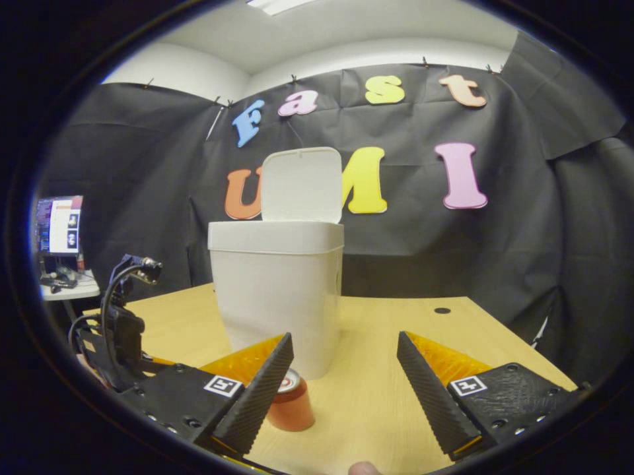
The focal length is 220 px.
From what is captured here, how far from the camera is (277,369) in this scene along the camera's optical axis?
10.1 cm

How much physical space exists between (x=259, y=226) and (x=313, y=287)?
0.113 m

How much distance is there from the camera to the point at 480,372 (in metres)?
0.059

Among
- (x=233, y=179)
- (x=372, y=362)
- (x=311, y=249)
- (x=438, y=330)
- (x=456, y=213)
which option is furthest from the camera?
(x=233, y=179)

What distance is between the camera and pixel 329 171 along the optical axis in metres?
0.419

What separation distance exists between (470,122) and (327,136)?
616 millimetres

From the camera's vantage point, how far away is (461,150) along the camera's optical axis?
1.868 feet

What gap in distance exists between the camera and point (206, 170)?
1.101m

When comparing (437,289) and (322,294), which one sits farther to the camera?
(437,289)

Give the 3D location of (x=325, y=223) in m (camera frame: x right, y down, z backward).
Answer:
(0.011, -0.021, -0.273)

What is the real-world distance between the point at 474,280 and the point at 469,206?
0.303 metres

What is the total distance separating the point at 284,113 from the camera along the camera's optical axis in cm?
94.6

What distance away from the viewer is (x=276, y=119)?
0.961m

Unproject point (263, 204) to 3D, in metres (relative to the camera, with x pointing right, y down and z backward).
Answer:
(-0.126, -0.086, -0.472)

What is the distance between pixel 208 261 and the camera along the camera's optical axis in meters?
1.026

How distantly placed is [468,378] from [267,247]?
252 mm

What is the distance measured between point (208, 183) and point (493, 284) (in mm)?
1479

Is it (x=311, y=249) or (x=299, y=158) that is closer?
(x=311, y=249)

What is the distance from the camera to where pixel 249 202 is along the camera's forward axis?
958 mm

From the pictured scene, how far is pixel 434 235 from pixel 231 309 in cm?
64.1

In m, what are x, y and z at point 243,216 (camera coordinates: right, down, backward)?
(-0.357, -0.118, -0.965)

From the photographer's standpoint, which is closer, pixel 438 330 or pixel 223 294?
pixel 223 294

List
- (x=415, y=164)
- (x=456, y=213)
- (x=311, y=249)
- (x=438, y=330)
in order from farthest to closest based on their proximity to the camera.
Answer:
1. (x=415, y=164)
2. (x=456, y=213)
3. (x=438, y=330)
4. (x=311, y=249)
